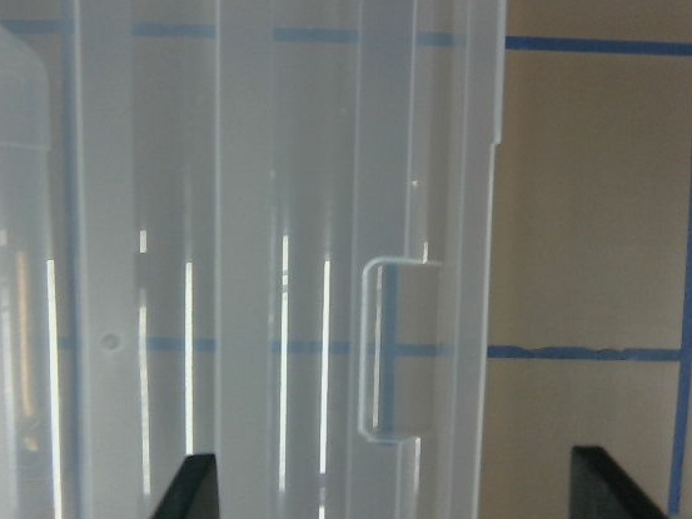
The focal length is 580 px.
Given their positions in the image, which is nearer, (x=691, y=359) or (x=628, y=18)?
(x=628, y=18)

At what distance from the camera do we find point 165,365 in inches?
18.16

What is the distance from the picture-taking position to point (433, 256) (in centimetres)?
45.4

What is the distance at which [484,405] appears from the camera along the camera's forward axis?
0.469 m

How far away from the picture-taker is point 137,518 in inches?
18.73

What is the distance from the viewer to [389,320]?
1.507ft

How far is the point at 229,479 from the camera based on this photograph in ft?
1.551

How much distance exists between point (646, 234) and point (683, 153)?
0.224 feet

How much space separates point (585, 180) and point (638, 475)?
247 mm

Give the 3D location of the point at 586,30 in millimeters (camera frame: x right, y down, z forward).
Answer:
(181, -173, 437)

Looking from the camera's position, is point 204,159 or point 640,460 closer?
point 204,159

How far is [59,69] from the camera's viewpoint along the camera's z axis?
1.421 feet

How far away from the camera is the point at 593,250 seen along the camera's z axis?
0.456 m

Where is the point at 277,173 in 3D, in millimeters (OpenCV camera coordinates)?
(-53, -66, 445)

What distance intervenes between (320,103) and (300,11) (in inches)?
2.68

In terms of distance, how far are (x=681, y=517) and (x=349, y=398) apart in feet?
0.967

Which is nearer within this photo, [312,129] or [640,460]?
[312,129]

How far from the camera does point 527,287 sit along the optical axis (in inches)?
18.03

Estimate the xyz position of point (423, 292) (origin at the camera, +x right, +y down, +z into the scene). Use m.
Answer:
(0.061, 0.026, 0.457)

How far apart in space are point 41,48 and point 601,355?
49.0cm

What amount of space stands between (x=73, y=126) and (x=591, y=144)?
0.395 meters
